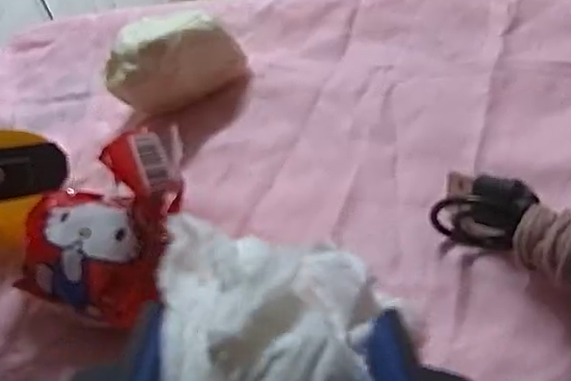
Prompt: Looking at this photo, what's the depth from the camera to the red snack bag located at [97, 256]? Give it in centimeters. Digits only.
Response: 15.7

